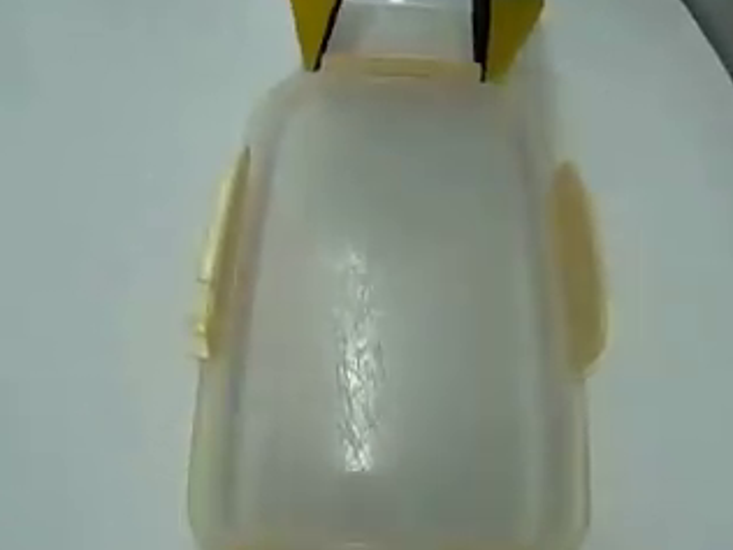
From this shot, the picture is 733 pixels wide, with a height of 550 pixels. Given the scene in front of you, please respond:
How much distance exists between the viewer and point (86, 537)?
0.117m

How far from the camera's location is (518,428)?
13.3 centimetres

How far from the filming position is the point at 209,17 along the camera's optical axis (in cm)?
22.7

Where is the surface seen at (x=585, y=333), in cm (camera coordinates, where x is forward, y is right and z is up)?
(14.6, 7.0, -1.7)

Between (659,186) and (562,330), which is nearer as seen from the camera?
(562,330)

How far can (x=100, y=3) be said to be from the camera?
0.822ft

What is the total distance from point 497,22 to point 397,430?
0.145 m

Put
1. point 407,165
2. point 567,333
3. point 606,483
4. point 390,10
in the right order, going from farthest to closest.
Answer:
point 390,10 > point 407,165 > point 567,333 > point 606,483

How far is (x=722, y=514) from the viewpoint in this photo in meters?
0.117

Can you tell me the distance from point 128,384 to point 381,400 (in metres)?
0.080

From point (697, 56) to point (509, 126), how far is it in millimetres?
167

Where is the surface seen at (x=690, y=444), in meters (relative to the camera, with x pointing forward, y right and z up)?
(0.129, 0.106, -0.052)

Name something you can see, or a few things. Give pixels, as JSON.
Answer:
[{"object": "clear plastic food container", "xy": [388, 337]}]

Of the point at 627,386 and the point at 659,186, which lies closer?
the point at 627,386

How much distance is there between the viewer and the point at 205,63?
0.207 meters

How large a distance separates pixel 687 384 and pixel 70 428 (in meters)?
0.207

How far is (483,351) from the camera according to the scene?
5.65 inches

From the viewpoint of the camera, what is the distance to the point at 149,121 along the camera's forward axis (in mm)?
191
